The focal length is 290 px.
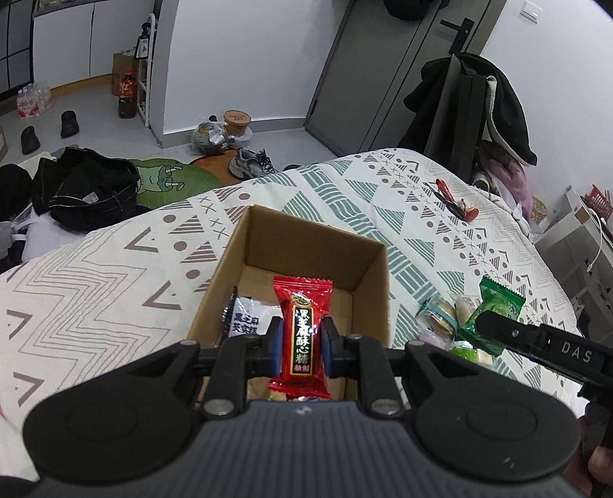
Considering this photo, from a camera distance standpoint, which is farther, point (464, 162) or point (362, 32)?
point (362, 32)

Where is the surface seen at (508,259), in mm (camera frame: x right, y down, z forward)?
(500, 9, 566)

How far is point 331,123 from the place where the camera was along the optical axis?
157.9 cm

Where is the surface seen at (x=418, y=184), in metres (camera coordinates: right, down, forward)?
(0.275, -0.170, 0.630)

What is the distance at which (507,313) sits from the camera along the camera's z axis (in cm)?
18.0

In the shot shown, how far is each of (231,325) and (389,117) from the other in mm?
1378

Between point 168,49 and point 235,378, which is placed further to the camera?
point 168,49

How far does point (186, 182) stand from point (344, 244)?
97.5 cm

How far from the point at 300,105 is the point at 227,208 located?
1.442 metres

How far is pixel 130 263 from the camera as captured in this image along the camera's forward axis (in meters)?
0.302

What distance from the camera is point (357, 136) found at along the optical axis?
148.4 centimetres

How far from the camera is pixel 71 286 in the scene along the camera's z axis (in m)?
0.253

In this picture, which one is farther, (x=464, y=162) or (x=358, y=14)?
(x=358, y=14)

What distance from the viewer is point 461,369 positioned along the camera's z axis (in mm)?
74

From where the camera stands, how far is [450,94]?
68.7 centimetres

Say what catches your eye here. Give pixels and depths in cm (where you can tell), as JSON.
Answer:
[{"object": "rack", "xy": [471, 104], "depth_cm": 62.5}, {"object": "red candy packet", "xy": [302, 333], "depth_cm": 13.6}, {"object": "white-and-black snack packet", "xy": [245, 318], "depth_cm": 27.3}, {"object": "floor", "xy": [95, 136], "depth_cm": 112.1}, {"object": "patterned bedspread", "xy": [422, 215], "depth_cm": 55.2}, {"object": "green packet", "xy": [498, 307]}]

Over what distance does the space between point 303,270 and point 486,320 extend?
0.731 feet

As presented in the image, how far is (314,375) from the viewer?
129 mm
